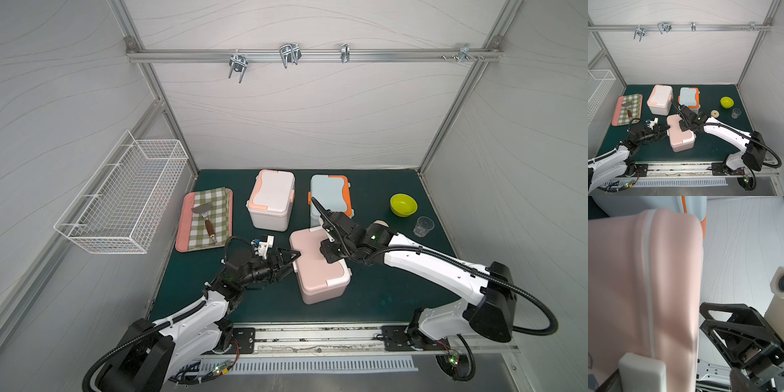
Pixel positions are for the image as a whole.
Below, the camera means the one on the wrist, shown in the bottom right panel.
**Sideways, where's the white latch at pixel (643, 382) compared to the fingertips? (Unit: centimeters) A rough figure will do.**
left 2cm

